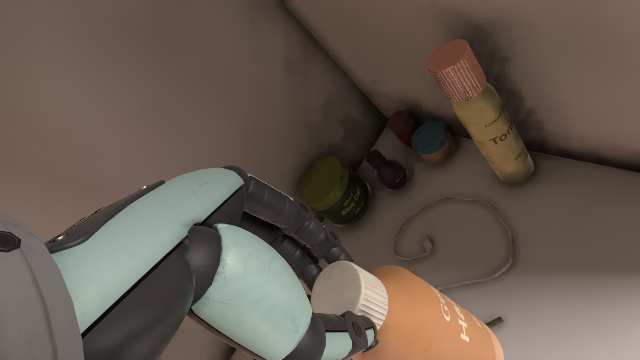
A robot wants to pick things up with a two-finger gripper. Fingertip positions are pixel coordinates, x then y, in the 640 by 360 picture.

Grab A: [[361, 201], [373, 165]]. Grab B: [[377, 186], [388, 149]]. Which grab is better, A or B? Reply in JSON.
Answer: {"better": "B", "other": "slips"}

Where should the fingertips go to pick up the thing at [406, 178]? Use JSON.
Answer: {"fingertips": [[373, 180], [396, 156]]}

